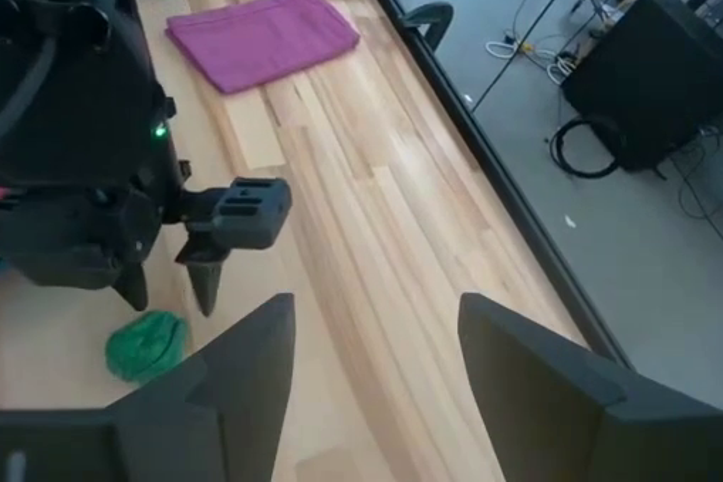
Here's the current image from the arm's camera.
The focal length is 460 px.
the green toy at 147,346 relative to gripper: 14.3 centimeters left, 13.0 centimeters down, 16.9 centimeters forward.
